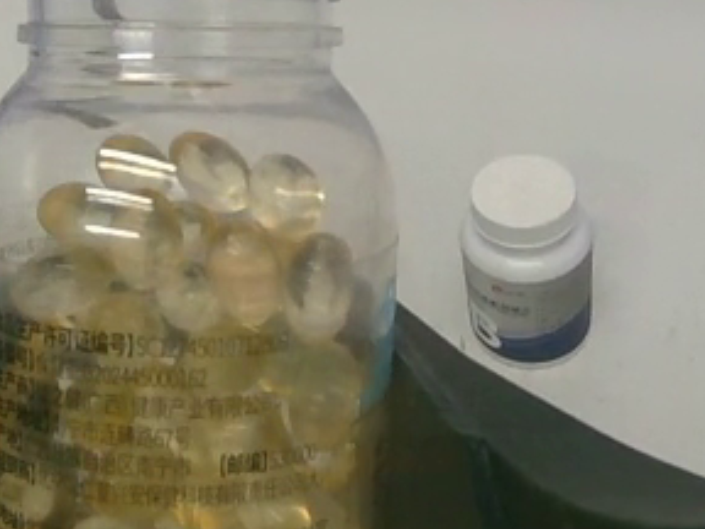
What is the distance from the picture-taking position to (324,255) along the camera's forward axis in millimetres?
97

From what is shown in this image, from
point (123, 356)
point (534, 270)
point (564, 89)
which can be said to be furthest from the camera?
point (564, 89)

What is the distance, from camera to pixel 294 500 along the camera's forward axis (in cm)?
9.6

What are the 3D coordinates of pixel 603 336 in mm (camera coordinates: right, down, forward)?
(105, 30, 435)

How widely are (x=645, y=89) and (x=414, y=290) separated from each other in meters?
0.17

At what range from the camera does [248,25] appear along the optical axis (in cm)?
9.5

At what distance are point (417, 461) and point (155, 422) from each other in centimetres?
2.9

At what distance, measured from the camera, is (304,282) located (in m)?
0.10

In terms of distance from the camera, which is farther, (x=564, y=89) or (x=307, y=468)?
(x=564, y=89)

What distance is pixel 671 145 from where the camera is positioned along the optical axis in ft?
1.64

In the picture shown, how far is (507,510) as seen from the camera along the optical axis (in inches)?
3.05

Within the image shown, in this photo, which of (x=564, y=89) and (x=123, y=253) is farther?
(x=564, y=89)

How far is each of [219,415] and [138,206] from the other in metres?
0.02

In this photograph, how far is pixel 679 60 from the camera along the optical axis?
1.760 feet

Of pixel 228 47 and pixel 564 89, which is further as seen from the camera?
pixel 564 89

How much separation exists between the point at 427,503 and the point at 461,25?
519mm

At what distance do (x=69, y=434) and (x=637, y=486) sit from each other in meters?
0.05

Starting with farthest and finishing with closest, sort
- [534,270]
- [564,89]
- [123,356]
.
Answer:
[564,89] > [534,270] > [123,356]

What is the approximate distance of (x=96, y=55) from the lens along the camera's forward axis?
0.302ft

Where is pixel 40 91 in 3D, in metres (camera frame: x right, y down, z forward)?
(-0.032, -0.018, 0.095)

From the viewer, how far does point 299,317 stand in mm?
95

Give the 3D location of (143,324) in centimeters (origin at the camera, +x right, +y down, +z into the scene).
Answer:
(-2.0, 0.6, 8.9)

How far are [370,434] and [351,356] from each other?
0.01 metres
